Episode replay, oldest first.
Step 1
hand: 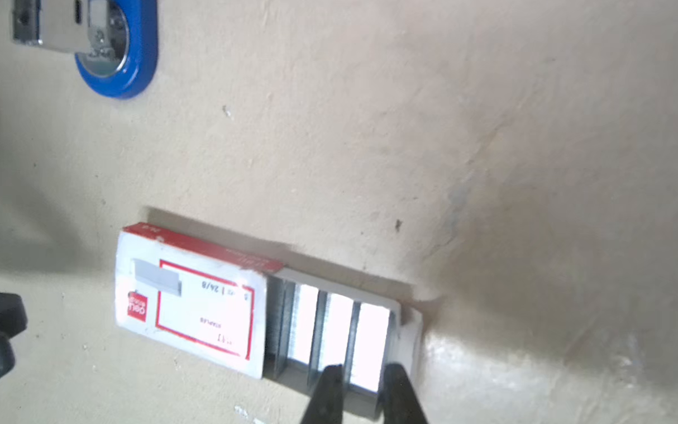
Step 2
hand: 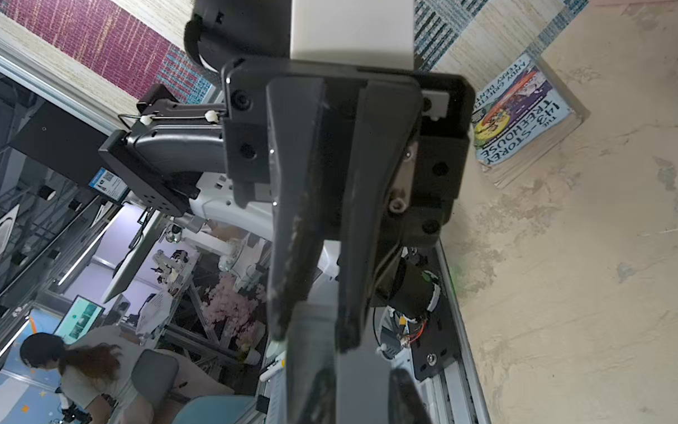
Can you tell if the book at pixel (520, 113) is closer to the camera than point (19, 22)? Yep
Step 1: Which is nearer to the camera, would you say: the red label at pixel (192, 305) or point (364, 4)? point (364, 4)
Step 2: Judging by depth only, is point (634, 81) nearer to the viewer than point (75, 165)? Yep
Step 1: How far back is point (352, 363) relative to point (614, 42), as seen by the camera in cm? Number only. 5
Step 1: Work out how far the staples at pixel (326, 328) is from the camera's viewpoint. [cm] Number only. 14
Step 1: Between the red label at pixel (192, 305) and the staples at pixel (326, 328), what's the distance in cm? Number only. 5
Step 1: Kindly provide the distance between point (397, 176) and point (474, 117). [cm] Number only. 3
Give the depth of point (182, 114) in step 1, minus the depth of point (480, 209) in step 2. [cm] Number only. -38
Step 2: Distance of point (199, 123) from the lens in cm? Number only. 33
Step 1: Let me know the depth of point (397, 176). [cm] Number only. 12
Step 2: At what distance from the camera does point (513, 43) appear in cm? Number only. 63
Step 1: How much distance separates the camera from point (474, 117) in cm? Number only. 11
